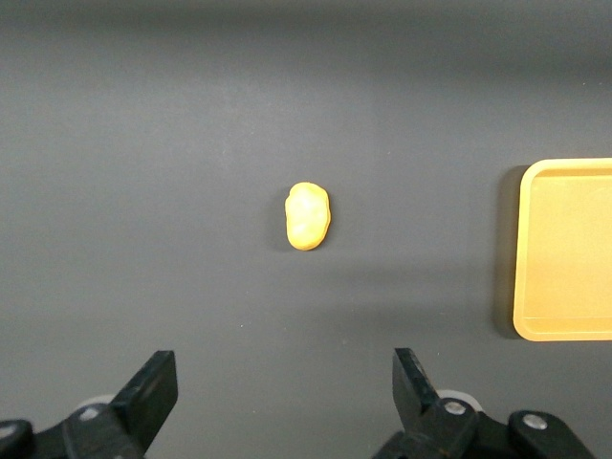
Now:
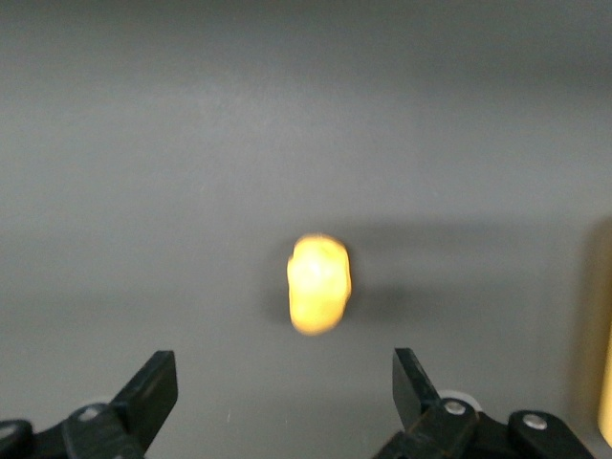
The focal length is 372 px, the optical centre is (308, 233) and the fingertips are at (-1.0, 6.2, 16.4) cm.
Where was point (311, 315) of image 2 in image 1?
[303, 234]
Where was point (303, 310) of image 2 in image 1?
[297, 231]
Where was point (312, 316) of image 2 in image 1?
[304, 235]
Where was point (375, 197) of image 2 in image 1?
[346, 156]
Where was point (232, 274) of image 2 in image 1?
[245, 213]
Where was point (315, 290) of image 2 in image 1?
[306, 217]
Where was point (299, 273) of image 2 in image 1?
[294, 206]
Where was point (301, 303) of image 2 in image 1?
[296, 226]
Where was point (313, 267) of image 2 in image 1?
[304, 201]
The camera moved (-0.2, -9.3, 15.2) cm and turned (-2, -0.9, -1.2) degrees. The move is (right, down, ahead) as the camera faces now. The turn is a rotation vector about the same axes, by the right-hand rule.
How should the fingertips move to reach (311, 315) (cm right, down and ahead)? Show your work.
Same point in image 1: (303, 234)
Lens distortion: small
Corrected for the turn = (303, 234) rotated by (2, 0.9, 1.2) degrees = (309, 221)
Disparity in y = 221 - 315 = -94 px
Pixels from centre = 221 - 233 = -12 px
Depth = (focal length * move down - pixels from centre * move ahead) / disparity = (372 * (-9.3) - (-12) * 15.2) / (-94) = (-3459.6 - (-182.4)) / (-94) = -3277.2 / (-94) = 34.9 cm
Right of the camera = (x - centre x) * depth / focal length = (311 - 308) * 34.9 / 372 = 0.3 cm
Down from the camera = (y - centre y) * depth / focal length = (315 - 233) * 34.9 / 372 = 7.7 cm
From the fingertips = (right, down, depth) - fingertips = (0.3, 7.7, 34.9) - (-1.0, 6.2, 16.4) = (1.3, 1.5, 18.5) cm
Between the fingers? no
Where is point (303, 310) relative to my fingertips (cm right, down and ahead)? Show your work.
Same point in image 1: (297, 231)
Lens distortion: small
Corrected for the turn = (297, 231) rotated by (2, 0.9, 1.2) degrees = (303, 218)
Disparity in y = 218 - 310 = -92 px
Pixels from centre = 218 - 233 = -15 px
Depth = (focal length * move down - pixels from centre * move ahead) / disparity = (372 * (-9.3) - (-15) * 15.2) / (-92) = (-3459.6 - (-228)) / (-92) = -3231.6 / (-92) = 35.1 cm
Right of the camera = (x - centre x) * depth / focal length = (303 - 308) * 35.1 / 372 = -0.5 cm
Down from the camera = (y - centre y) * depth / focal length = (310 - 233) * 35.1 / 372 = 7.3 cm
From the fingertips = (right, down, depth) - fingertips = (-0.5, 7.3, 35.1) - (-1.0, 6.2, 16.4) = (0.5, 1.1, 18.7) cm
Between the fingers? no
